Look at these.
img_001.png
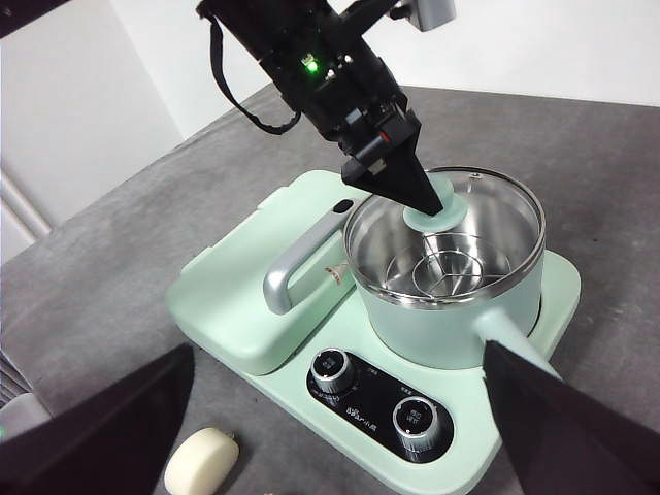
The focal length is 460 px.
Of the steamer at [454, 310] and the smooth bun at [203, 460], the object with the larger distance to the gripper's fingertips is the smooth bun.
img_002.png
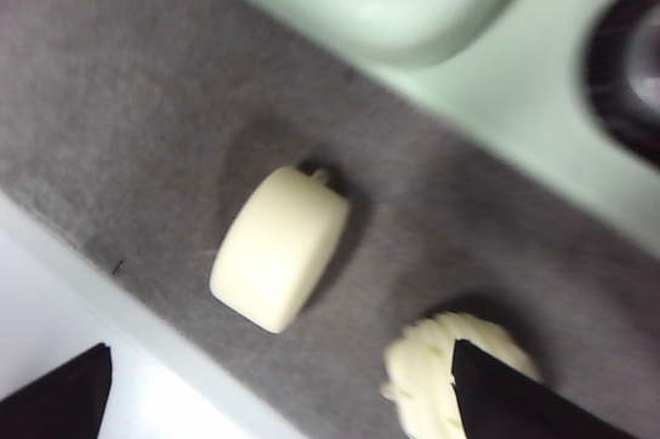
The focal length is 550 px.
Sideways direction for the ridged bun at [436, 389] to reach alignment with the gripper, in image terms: left.
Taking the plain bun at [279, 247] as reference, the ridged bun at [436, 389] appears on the right side in the photo.
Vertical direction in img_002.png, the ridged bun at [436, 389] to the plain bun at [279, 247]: up.
